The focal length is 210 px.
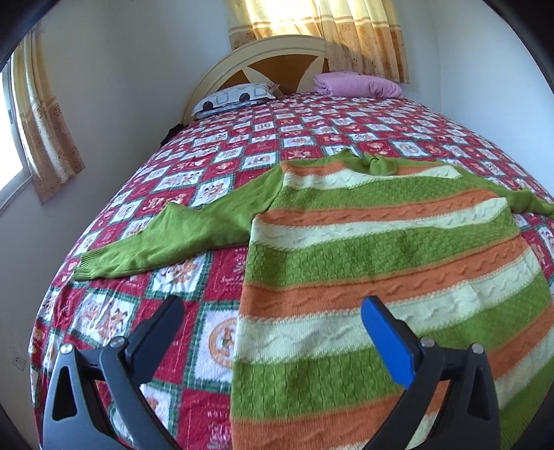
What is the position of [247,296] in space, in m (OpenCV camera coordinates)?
(-0.021, 0.057, 0.194)

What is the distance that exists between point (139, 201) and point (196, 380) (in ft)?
1.49

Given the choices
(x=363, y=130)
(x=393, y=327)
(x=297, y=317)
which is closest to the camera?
(x=393, y=327)

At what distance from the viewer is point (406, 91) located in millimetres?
1313

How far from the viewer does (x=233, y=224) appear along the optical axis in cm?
28.6

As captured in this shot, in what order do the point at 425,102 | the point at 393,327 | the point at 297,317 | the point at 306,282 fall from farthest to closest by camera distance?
the point at 425,102
the point at 306,282
the point at 297,317
the point at 393,327

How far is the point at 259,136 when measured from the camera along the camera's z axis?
62.6cm

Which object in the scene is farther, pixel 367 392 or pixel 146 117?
pixel 146 117

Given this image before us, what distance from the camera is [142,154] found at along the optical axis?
63.42 inches

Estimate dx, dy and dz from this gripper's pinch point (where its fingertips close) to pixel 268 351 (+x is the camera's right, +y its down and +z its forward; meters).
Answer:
(-0.002, 0.061, 0.027)

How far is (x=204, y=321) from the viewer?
0.642ft

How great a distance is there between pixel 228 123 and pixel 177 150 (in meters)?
0.33

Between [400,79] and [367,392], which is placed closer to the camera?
[367,392]

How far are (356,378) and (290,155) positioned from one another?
42.4cm

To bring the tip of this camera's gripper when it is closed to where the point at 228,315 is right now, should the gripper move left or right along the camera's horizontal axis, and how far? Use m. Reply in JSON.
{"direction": "left", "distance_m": 0.042}

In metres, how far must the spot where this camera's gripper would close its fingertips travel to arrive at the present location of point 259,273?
0.08

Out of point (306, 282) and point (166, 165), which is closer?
point (306, 282)

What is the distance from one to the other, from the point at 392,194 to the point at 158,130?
6.782 feet

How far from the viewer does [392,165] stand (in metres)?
0.34

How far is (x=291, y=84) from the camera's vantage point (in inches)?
54.22

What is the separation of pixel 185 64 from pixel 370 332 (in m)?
2.07

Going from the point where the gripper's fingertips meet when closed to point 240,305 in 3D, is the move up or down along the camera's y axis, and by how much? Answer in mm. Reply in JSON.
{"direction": "down", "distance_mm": 30}

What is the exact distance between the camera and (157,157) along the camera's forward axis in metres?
0.78

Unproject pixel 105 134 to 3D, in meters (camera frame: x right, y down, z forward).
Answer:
(-1.275, -0.790, 1.128)

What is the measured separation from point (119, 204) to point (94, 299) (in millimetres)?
344

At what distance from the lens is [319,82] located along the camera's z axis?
115.8cm

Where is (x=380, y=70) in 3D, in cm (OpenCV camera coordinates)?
(89.5, -135.5, 115.4)
